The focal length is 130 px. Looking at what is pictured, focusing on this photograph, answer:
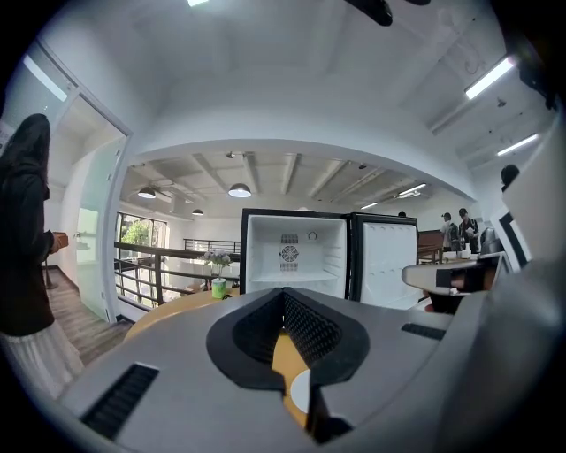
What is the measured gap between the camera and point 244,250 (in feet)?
1.432

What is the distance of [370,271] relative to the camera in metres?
0.429

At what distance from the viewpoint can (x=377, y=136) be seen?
1371 millimetres

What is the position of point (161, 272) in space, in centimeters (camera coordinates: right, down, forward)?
(-123.3, 50.7, 106.7)

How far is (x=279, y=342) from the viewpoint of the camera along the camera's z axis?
1.266 ft

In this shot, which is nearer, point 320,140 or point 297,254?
point 297,254

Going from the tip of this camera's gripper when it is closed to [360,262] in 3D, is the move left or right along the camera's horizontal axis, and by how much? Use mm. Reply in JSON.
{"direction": "right", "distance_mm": 276}

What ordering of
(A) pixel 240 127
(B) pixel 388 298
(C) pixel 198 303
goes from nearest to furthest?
(B) pixel 388 298 → (C) pixel 198 303 → (A) pixel 240 127

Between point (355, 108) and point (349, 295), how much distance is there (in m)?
2.302

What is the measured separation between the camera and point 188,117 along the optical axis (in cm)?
124.5

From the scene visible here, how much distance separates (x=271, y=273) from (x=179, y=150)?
67.73 inches

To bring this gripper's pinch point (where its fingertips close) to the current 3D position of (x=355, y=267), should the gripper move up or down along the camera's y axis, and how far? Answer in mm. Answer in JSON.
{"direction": "down", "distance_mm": 107}

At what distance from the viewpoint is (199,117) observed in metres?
1.249

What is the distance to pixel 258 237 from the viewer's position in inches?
25.60

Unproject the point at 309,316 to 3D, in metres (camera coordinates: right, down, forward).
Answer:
(0.018, 0.060, 0.074)

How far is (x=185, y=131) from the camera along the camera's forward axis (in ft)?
3.967

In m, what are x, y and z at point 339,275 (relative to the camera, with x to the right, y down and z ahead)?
(0.238, 0.214, 0.499)

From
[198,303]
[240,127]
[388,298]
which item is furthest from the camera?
[240,127]

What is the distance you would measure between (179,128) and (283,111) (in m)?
1.288

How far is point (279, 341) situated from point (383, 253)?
0.516 meters

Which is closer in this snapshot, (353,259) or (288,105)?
(353,259)

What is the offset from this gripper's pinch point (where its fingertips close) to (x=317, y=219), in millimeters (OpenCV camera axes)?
(129, -66, 374)

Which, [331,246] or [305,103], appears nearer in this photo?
[331,246]

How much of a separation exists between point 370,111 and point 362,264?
7.816 feet

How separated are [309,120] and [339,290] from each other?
1679 mm

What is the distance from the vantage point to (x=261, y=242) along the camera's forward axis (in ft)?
2.130

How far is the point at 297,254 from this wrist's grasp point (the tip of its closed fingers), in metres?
0.566
